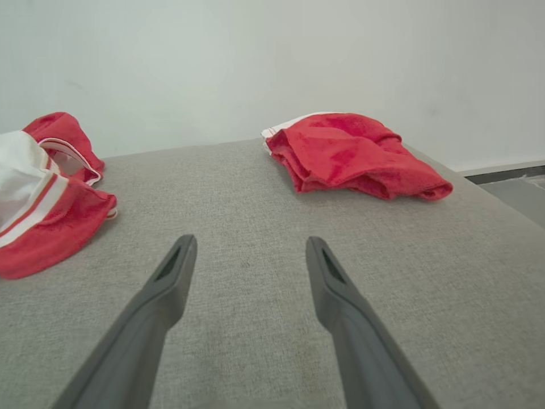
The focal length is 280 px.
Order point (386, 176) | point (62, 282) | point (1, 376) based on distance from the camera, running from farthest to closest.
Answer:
point (386, 176), point (62, 282), point (1, 376)

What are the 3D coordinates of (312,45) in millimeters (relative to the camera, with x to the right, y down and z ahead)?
(91, -362, 639)

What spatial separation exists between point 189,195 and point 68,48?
50.9cm

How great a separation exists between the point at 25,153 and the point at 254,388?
0.230 m

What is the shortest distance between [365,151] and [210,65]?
0.472 metres

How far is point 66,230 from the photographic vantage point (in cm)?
21.0

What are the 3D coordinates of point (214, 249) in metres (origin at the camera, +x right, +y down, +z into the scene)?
(-0.048, 0.037, 0.226)

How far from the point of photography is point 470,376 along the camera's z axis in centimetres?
15.8

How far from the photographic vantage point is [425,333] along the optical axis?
178mm

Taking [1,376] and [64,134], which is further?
[64,134]

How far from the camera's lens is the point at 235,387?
0.497 feet

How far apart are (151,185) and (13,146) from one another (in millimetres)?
131

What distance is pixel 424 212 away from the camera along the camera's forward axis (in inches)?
10.83

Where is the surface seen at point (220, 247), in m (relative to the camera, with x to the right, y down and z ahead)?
(-0.043, 0.035, 0.228)

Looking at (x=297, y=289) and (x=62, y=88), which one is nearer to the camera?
(x=297, y=289)

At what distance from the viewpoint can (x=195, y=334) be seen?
172mm

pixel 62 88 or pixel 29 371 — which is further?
pixel 62 88

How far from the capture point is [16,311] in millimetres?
178

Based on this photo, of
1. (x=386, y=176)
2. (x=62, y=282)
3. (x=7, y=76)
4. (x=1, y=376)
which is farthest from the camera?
(x=7, y=76)

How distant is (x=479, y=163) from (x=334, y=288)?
1132 millimetres

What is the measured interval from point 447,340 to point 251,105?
2.028 feet

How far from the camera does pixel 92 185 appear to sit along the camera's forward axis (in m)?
0.309

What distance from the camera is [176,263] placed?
0.091 m
